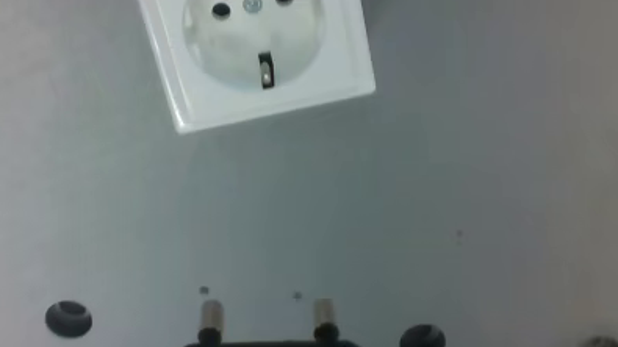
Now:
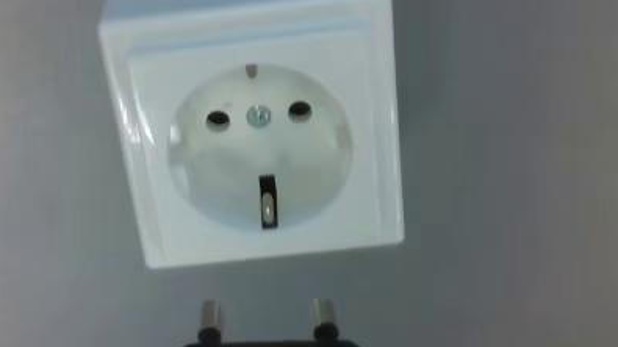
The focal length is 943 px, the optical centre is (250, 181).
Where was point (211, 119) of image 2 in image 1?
[216, 11]
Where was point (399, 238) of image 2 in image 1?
[372, 88]
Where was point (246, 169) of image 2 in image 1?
[247, 48]
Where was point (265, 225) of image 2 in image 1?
[264, 86]
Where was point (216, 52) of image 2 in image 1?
out of view
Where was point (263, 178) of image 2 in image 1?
[261, 55]
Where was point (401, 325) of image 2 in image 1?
[395, 188]
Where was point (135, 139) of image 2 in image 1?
[157, 25]
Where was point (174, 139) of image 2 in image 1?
[187, 23]
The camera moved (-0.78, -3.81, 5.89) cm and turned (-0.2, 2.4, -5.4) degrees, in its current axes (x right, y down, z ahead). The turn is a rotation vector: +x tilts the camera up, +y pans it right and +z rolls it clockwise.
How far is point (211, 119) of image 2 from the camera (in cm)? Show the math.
Match in image 1: (216, 11)
Lens distortion: small
Without the rotation = (216, 11) rotated by (0.2, -2.4, 5.4) degrees = (193, 3)
Shift in y = 3 - 119 = -116 px
Pixels from centre = 3 - 181 = -178 px
Depth = (focal length * move down - pixels from centre * move ahead) / shift = (943 * (-3.81) - (-178) * 5.89) / (-116) = (-3592.83 - (-1048.42)) / (-116) = -2544.41 / (-116) = 21.9 cm
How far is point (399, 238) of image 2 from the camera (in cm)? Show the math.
Match in image 1: (372, 88)
Lens distortion: small
Without the rotation = (372, 88) rotated by (0.2, -2.4, 5.4) degrees = (340, 95)
Shift in y = 95 - 238 = -143 px
Pixels from centre = 95 - 181 = -86 px
Depth = (focal length * move down - pixels from centre * move ahead) / shift = (943 * (-3.81) - (-86) * 5.89) / (-143) = (-3592.83 - (-506.54)) / (-143) = -3086.29 / (-143) = 21.6 cm
